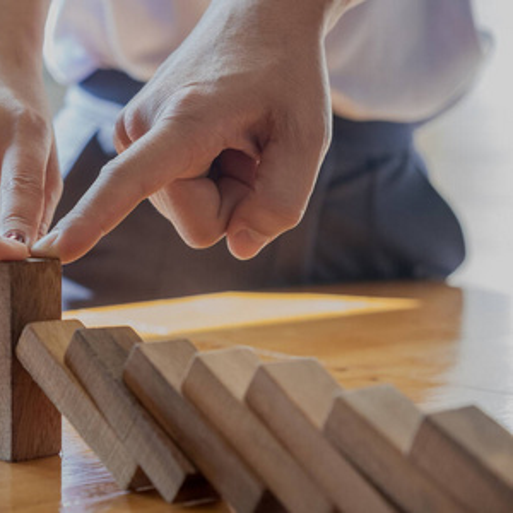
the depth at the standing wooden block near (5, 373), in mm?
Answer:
Roughly 581 mm.
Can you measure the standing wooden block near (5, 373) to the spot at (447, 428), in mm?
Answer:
Just about 190 mm.
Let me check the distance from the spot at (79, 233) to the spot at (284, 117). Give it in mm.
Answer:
Close to 119 mm.
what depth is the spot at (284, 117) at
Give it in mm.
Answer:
Somewhere near 665 mm.
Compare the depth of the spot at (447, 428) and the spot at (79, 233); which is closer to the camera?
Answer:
The spot at (447, 428) is closest.
